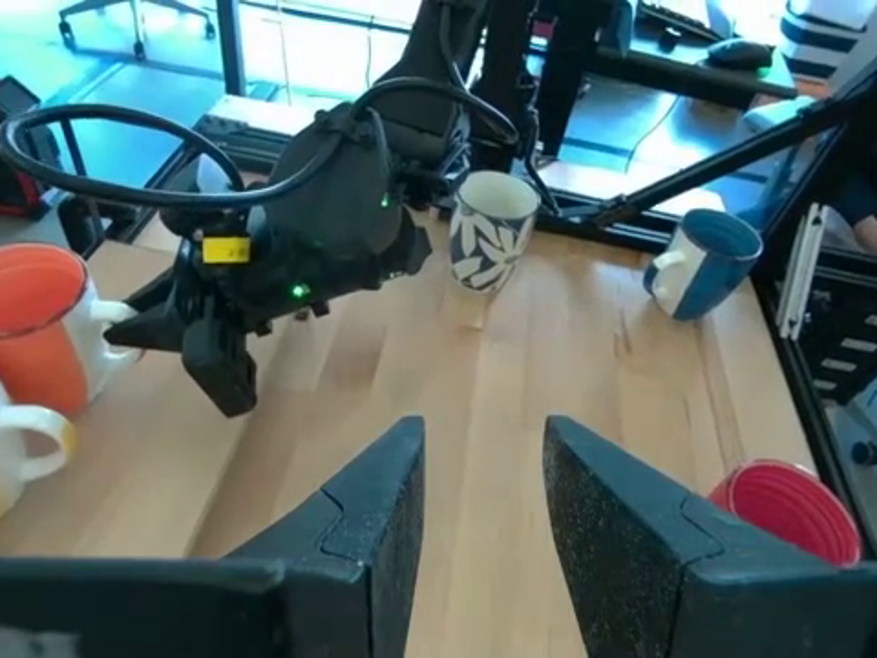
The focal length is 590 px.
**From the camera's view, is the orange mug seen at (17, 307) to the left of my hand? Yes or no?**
Yes.

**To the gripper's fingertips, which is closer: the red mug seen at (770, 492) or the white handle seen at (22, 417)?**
The white handle.

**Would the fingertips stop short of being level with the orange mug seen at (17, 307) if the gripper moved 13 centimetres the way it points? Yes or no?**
Yes.

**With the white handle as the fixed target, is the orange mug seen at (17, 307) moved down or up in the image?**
Down.

